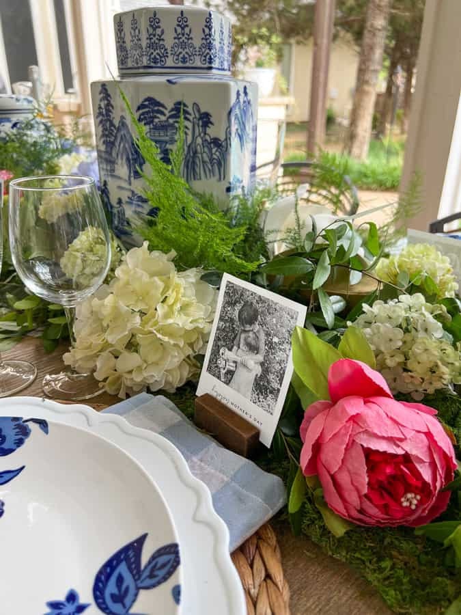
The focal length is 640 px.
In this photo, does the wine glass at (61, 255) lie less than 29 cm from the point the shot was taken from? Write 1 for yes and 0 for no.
0
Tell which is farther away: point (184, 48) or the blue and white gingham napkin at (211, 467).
point (184, 48)
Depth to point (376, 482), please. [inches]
about 15.6 in
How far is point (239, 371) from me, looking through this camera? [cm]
about 51.7 cm
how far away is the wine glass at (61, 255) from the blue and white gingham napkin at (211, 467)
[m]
about 0.222 m
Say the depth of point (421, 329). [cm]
about 50.0 cm
